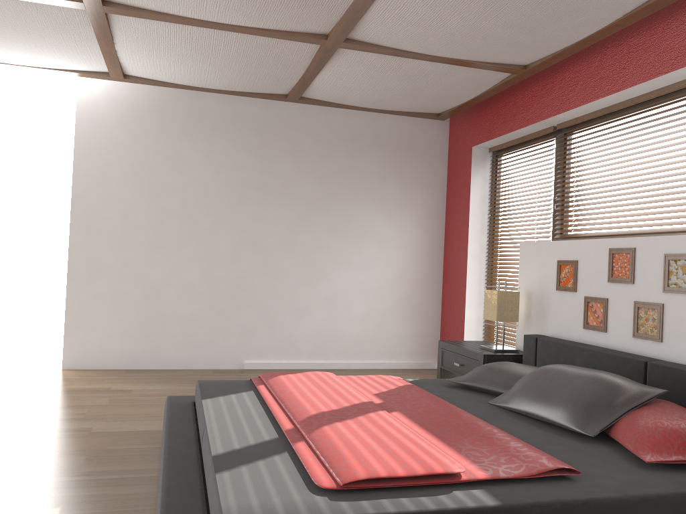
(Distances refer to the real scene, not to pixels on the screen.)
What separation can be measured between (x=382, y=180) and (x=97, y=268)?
2.67m

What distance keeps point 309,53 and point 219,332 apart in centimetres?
256

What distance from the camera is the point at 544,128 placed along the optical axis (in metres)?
4.59

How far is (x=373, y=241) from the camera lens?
18.6 ft

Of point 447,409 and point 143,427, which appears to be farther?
point 143,427

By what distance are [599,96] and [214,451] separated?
3.19m

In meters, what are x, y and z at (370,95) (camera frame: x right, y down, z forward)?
(0.21, -1.28, 4.70)

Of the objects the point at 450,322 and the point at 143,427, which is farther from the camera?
the point at 450,322

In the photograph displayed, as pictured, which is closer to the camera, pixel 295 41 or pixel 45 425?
pixel 45 425

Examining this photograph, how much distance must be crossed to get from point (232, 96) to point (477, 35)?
2601 mm

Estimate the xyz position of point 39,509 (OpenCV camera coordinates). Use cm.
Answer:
(-114, 95, 223)

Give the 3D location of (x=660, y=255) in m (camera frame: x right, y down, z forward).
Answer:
(1.66, -0.01, 3.11)

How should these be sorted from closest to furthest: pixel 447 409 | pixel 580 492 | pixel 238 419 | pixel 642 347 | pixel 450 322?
pixel 580 492, pixel 238 419, pixel 447 409, pixel 642 347, pixel 450 322

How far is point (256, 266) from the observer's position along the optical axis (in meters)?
5.36

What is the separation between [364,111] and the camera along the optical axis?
5638 millimetres

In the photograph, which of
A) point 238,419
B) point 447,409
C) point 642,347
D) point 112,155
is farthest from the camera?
point 112,155

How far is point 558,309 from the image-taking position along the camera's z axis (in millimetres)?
3909

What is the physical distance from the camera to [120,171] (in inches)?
199

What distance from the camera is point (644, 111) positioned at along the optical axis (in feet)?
11.9

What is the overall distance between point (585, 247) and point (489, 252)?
1.66 meters

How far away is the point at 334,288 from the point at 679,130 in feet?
10.2

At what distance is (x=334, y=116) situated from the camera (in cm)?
556

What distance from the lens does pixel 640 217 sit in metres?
3.71
